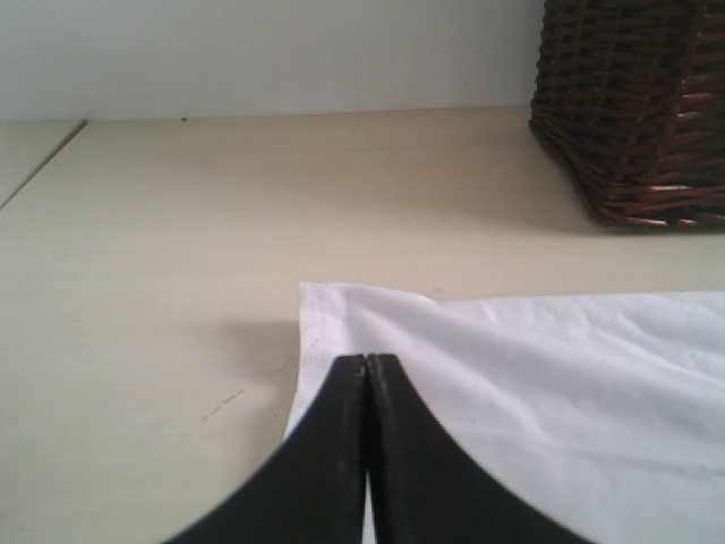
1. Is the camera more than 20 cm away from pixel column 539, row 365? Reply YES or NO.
YES.
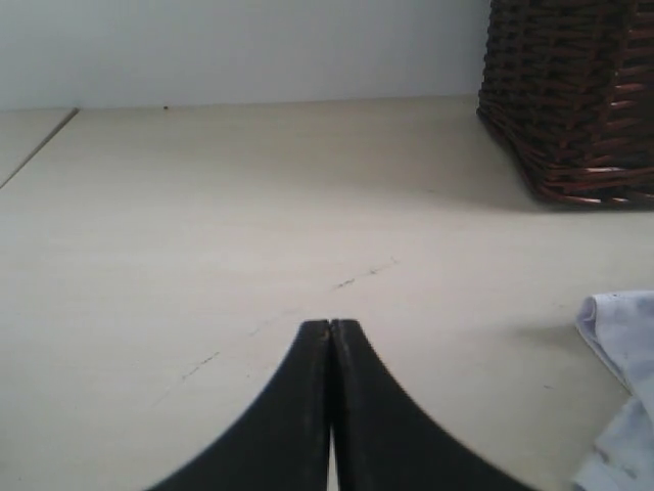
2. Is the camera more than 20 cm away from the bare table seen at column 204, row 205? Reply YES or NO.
YES.
